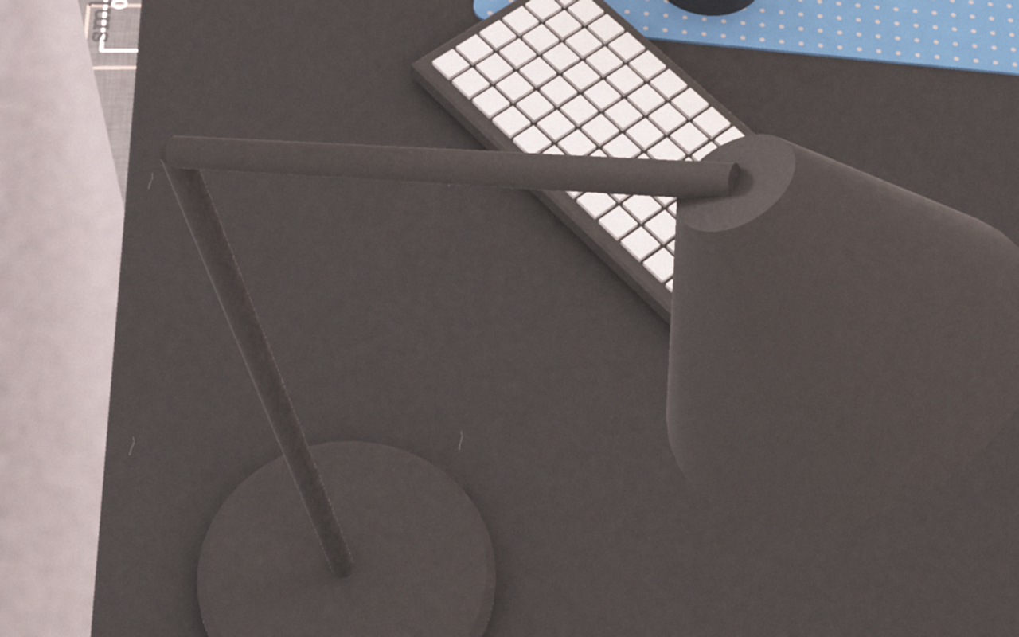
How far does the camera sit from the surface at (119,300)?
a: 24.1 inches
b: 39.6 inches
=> b
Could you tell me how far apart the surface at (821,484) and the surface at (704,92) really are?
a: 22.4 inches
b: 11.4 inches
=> a
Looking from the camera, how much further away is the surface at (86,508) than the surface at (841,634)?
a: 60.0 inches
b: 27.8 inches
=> b
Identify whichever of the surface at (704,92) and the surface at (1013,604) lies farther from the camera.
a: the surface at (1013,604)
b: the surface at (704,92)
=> b
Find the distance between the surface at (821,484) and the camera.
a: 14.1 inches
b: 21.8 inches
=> b
